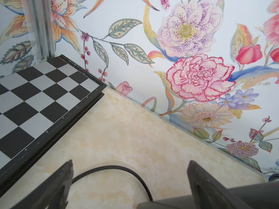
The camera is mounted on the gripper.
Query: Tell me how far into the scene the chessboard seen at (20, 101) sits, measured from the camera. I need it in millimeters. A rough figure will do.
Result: 203 mm.
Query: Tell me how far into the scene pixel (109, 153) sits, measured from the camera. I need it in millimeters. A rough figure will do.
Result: 257 mm.
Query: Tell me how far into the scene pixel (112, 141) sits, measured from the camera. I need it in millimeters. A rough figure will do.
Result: 277 mm.
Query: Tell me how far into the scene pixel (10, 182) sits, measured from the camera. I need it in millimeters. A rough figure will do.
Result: 162 mm.
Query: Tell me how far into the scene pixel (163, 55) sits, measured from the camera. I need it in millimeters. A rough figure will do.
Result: 297 mm.
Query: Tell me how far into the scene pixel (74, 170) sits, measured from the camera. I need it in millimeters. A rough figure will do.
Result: 212 mm.
